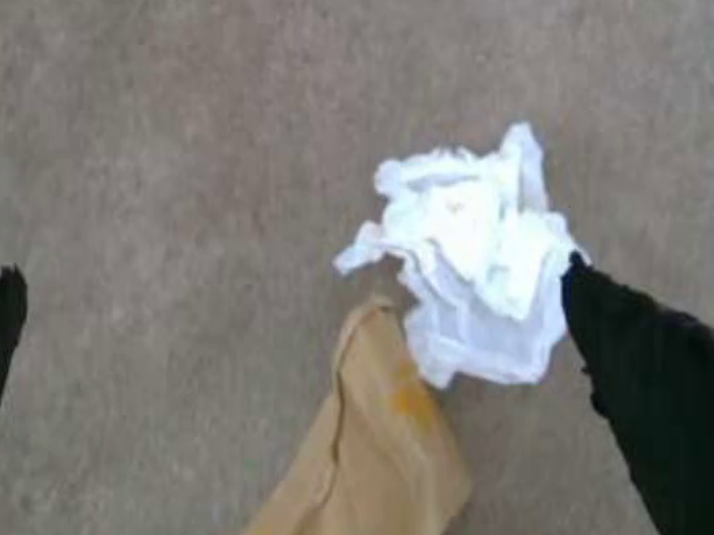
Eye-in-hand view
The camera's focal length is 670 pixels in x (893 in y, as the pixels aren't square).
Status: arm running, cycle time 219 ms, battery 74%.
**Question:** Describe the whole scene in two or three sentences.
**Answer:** A crumpled, thin white material that looks like tissue or paper lies on a plain grey-brown surface. A brown, paper-like item with an orange-yellow stain is next to it, partly cut off by the bottom of the frame. Dark gripper fingers show at the left and right edges.

**Question:** I want to know how far the surface at [450, 105] is from the white tissue located at [472, 248].
**Answer:** roughly 6.5cm

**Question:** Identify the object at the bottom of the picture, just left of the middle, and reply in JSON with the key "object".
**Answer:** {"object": "brown paper-like item with an orange-yellow stain"}

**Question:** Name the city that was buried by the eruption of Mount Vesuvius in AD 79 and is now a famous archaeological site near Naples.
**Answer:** Pompeii was buried by the eruption of Mount Vesuvius in AD 79.

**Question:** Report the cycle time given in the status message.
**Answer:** 219 ms

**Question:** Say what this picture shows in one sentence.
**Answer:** The picture shows a crumpled white tissue-like item and a stained brown paper-like item on a grey-brown surface, with dark gripper fingers at the sides.

**Question:** How far away from the viewer does the white tissue located at [472, 248] sit?
**Answer:** roughly 33.4cm

